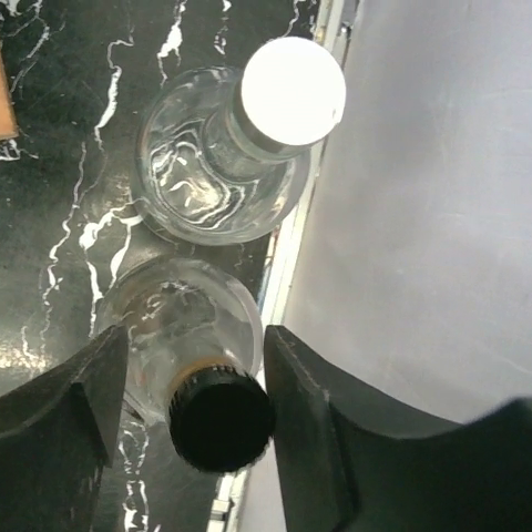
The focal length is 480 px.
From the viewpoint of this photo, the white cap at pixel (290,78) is 14.3 centimeters away.
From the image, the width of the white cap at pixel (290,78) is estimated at 3.2 centimeters.
